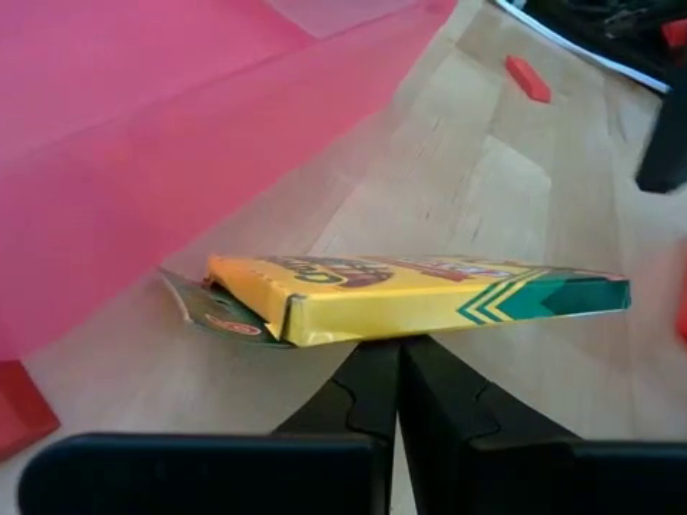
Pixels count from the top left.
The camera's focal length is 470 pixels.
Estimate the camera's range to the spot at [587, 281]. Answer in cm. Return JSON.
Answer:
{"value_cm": 11.4}
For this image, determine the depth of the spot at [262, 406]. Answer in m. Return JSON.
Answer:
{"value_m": 0.128}
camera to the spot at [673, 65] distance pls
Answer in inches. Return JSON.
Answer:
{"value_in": 18.9}
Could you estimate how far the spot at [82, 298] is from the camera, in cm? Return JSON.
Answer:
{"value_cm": 12.2}
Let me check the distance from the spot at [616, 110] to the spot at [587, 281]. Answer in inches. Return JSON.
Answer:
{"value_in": 14.7}
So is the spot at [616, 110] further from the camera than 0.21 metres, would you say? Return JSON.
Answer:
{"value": true}
